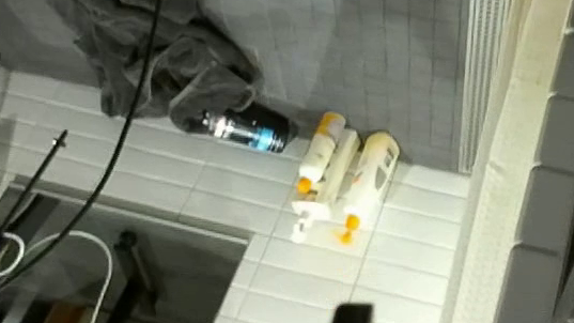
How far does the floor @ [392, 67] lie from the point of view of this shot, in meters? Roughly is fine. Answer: 1.8
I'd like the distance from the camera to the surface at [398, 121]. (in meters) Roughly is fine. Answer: 1.9
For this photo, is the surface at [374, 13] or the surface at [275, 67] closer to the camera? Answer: surface at [374, 13]
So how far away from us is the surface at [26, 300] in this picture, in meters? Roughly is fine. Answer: 3.8
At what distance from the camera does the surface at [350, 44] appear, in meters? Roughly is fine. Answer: 1.7
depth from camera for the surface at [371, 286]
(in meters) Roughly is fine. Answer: 1.8
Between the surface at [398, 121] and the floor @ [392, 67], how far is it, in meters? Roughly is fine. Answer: 0.2
